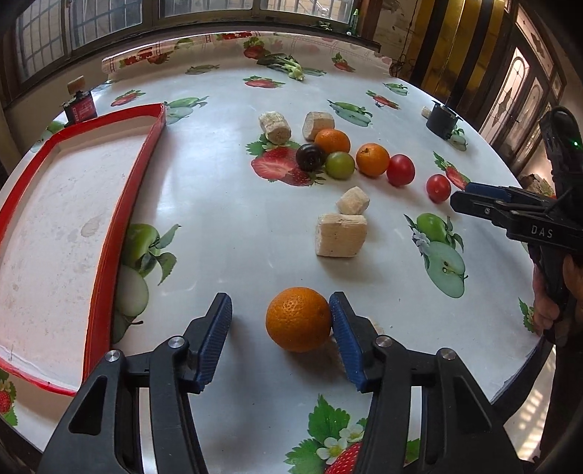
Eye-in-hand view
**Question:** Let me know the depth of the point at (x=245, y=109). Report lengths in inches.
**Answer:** 10.7 in

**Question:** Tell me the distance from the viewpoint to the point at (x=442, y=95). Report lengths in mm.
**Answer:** 1001 mm

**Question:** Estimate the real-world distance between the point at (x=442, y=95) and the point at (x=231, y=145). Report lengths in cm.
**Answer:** 152.2 cm

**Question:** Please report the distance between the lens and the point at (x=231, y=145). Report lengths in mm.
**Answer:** 218 mm

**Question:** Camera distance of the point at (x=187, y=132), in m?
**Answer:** 0.227 m

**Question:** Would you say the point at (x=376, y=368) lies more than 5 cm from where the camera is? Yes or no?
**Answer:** yes

